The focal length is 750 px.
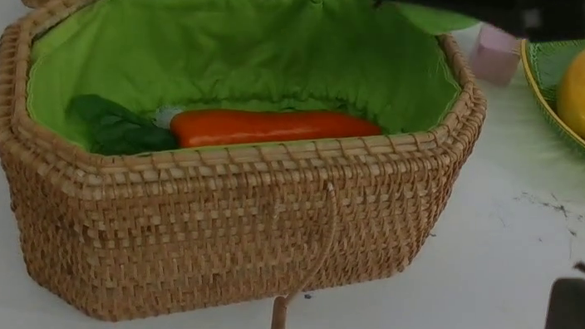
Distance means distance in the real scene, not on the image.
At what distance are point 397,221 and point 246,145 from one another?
0.108m

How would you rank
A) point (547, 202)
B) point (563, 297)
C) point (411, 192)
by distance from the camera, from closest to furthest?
point (563, 297)
point (411, 192)
point (547, 202)

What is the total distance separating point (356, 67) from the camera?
506 millimetres

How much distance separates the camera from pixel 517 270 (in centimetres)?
51.6

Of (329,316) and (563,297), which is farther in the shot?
(329,316)

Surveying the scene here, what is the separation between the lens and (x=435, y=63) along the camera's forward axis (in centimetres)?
44.8

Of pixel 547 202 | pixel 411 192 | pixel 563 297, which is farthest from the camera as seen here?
pixel 547 202

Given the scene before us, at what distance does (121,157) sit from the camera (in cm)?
35.5

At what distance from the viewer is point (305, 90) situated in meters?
0.529

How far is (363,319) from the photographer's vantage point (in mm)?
468

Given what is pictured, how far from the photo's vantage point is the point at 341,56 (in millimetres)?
506

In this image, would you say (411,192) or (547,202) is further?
(547,202)

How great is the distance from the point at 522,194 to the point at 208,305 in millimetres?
257

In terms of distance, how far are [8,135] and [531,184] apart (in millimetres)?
380

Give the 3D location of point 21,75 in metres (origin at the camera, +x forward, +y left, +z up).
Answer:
(0.377, 0.135, 0.045)

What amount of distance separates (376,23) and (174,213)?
0.629 feet

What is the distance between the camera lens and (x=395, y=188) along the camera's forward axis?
15.74 inches

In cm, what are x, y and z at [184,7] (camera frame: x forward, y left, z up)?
(48.2, 7.0, 10.1)

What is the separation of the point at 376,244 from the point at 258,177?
102 mm

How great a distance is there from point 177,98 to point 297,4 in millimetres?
101

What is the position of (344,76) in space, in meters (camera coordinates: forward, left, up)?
(0.516, -0.036, 0.061)

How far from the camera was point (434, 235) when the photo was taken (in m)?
0.523
